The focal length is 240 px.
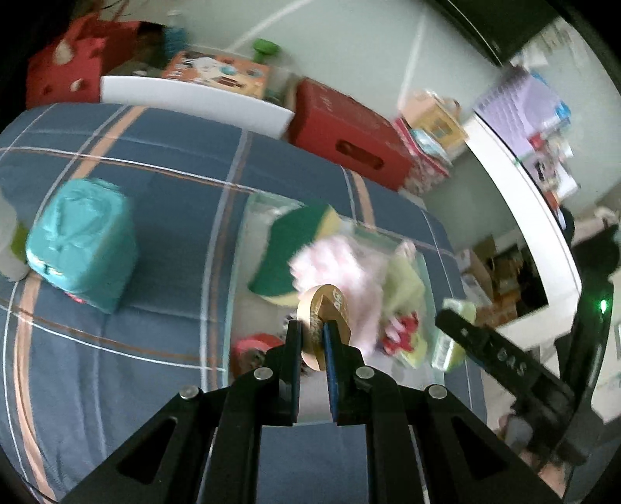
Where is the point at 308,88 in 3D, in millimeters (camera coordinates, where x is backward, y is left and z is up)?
(-482, 1, 449)

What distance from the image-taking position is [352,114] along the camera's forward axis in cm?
51.8

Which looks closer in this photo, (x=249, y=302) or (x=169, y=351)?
(x=169, y=351)

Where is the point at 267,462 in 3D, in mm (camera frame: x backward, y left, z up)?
(-164, 39, -183)

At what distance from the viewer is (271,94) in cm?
48.8

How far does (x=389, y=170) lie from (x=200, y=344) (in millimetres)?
596

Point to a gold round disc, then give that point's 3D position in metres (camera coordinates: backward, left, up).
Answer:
[324,306], at (-0.132, -0.009, -0.023)

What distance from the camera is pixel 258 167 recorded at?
1.063ft

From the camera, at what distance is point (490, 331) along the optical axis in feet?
0.370

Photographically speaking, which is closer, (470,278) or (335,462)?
(335,462)

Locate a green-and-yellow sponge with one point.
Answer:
(295, 248)

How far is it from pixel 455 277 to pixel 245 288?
0.468 meters

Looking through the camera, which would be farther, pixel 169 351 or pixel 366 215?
pixel 366 215

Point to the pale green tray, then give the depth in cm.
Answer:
(233, 295), 20.5 cm

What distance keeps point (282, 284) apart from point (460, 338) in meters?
0.151

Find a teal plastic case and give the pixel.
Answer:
(84,248)

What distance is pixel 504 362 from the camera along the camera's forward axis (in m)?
0.095

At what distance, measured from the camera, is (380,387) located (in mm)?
68

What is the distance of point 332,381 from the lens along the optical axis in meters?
0.077

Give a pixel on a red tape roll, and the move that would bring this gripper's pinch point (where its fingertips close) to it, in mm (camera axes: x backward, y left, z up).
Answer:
(254,347), offset (-41, 41, -27)

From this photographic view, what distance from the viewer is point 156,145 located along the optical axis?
0.250 metres

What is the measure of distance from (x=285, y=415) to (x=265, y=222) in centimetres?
23.8

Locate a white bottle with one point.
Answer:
(10,248)
